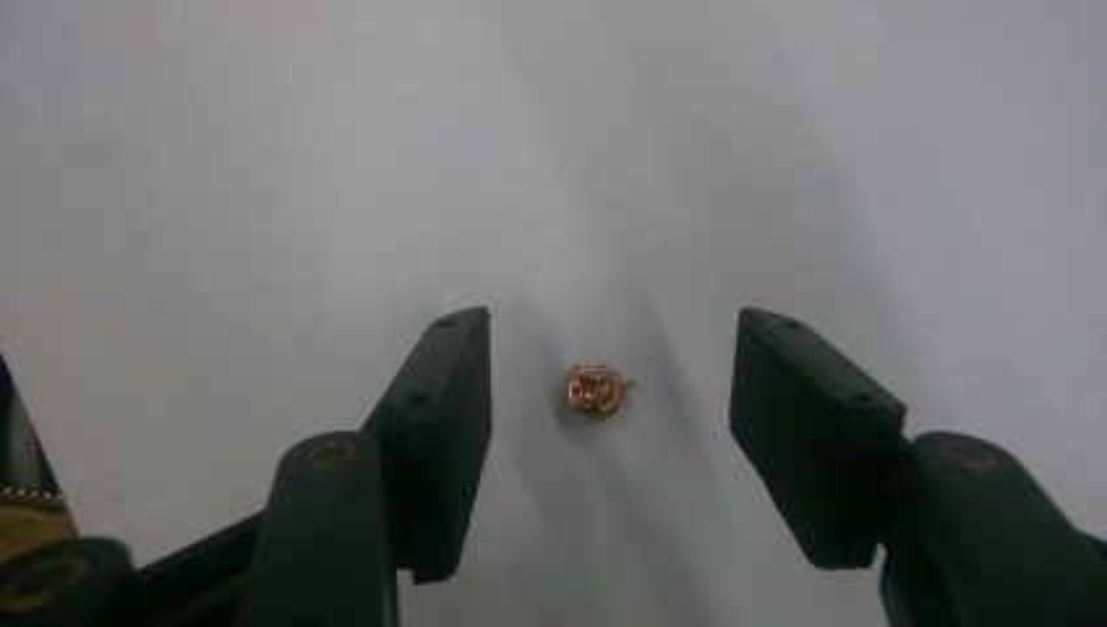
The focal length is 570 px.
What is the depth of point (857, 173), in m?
0.13
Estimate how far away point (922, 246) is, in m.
0.13
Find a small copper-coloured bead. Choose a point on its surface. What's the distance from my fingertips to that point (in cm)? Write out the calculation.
Where the fingertips would meet: at (597, 346), depth ≈ 11.2 cm
Small copper-coloured bead: at (596, 385), depth ≈ 12.3 cm
Ahead = object depth − fingertip depth = 12.3 − 11.2 = 1.1 cm
Right of the fingertips ≈ 0.1 cm
Down from the fingertips ≈ 0.9 cm
Distance = √(ahead² + right² + down²) = √(1.1² + 0.1² + 0.9²) = 1.4 cm
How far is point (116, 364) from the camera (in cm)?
12.1
